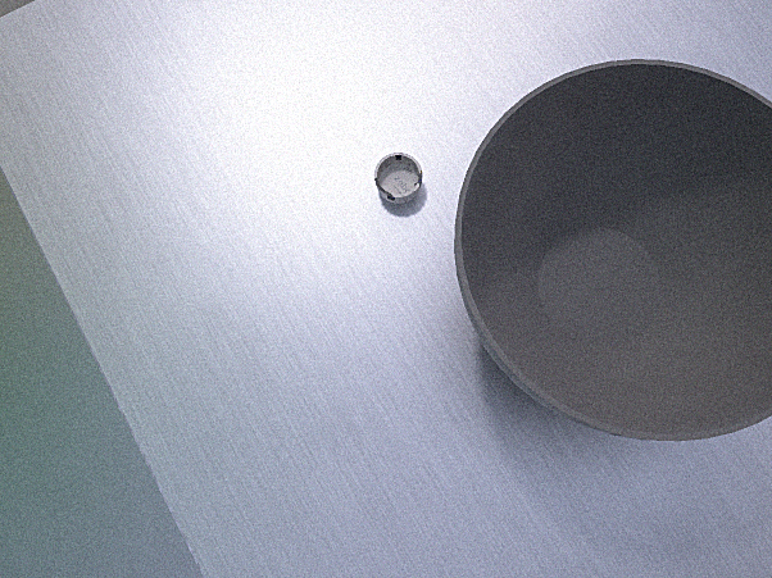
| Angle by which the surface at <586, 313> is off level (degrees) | 0 |
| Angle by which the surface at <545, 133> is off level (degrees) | 67 |
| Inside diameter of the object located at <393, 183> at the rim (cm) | 2.7 |
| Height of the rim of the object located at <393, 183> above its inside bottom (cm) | 1.1 |
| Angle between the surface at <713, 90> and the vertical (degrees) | 2 |
